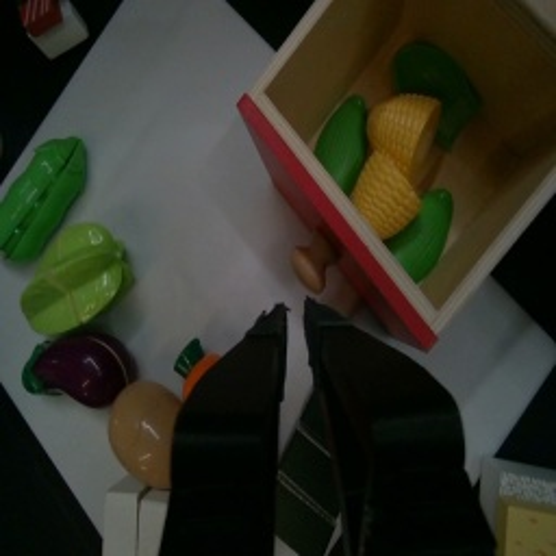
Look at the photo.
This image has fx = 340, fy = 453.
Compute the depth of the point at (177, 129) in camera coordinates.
The camera is 24.7 centimetres from the point at (177, 129).
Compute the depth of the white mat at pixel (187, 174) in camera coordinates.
The camera is 24.2 centimetres from the white mat at pixel (187, 174).
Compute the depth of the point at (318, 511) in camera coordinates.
The camera is 19.8 centimetres from the point at (318, 511).
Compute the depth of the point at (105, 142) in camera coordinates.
The camera is 25.3 centimetres from the point at (105, 142).
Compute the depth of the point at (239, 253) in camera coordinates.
The camera is 23.1 centimetres from the point at (239, 253).
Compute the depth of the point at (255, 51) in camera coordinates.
The camera is 24.6 centimetres from the point at (255, 51).
